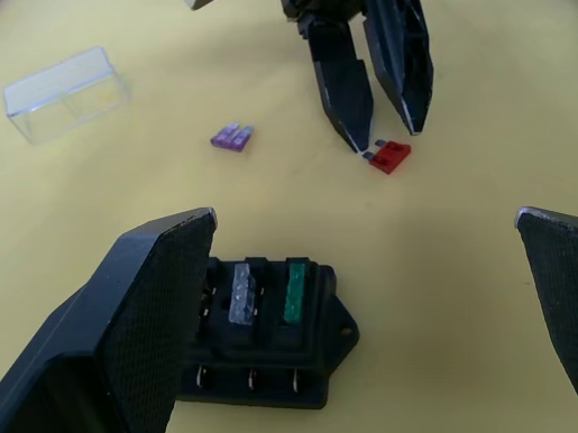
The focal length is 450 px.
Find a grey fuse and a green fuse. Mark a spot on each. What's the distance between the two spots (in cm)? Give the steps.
Grey fuse: at (245, 292), depth ~ 14.1 cm
Green fuse: at (293, 292), depth ~ 13.7 cm
Offset in the image plane ~ 1.6 cm
Depth offset = 14.1 - 13.7 = 0.4 cm
Straight-line distance = sqrt(offset in the image plane**2 + depth offset**2) = sqrt(1.6**2 + 0.4**2) = 1.6 cm
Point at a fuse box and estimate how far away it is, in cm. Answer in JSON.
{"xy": [263, 330], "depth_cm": 14.0}
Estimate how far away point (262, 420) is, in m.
0.149
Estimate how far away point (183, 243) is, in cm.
8.6
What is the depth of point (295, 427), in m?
0.146
